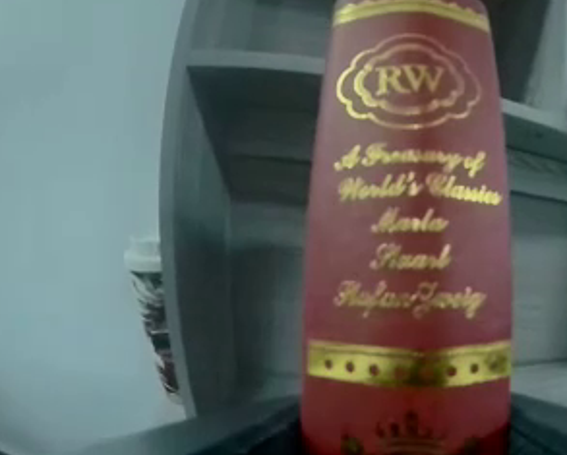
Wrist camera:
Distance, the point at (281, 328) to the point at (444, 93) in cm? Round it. around 34 cm
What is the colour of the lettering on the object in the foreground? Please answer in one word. Gold
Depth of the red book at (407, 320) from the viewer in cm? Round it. around 6 cm
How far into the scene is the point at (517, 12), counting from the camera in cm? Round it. around 22 cm
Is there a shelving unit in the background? Yes, there is.
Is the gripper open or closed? The state of the gripper cannot be determined, as its jaws are not clearly visible.
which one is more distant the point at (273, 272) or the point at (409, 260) the point at (273, 272)
